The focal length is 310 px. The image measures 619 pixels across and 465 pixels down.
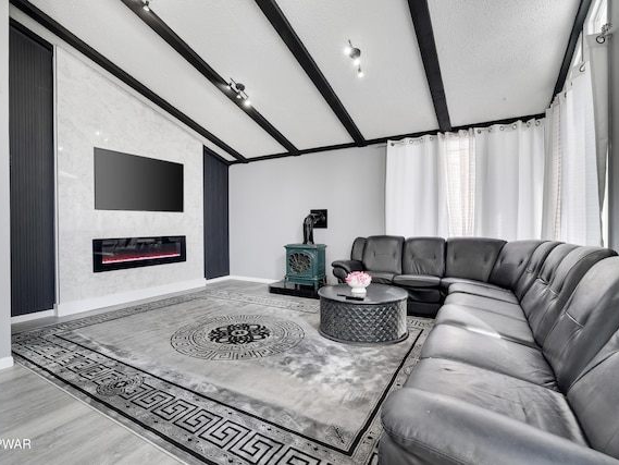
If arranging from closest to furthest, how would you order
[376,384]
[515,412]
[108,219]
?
1. [515,412]
2. [376,384]
3. [108,219]

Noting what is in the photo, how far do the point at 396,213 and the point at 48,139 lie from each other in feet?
15.4

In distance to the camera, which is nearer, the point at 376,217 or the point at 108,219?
the point at 108,219

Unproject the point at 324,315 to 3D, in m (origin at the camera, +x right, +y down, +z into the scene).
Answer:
(0.14, 0.80, 3.00)

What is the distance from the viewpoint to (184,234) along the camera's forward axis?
5275 mm

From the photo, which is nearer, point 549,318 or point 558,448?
point 558,448

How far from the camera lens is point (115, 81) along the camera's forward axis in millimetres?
4193

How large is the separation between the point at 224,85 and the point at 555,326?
162 inches

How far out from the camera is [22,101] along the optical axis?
3.41m

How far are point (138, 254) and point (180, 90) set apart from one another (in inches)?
96.7

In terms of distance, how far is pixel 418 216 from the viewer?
4.69m

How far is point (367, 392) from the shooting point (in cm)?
202

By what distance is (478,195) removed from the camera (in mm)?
4341

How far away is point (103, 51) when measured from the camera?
374cm

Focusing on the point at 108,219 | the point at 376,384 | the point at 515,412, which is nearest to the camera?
the point at 515,412

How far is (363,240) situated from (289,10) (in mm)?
3100

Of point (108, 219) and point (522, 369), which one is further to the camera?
point (108, 219)

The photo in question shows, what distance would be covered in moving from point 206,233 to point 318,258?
231 cm

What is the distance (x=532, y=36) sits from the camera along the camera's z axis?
2884 mm

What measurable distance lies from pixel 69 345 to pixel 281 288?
2.78 m

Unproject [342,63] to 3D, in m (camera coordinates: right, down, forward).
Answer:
(0.36, -1.89, 3.47)

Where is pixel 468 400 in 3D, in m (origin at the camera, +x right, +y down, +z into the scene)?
(0.59, 0.62, 1.17)

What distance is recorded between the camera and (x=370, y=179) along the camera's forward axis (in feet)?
16.7
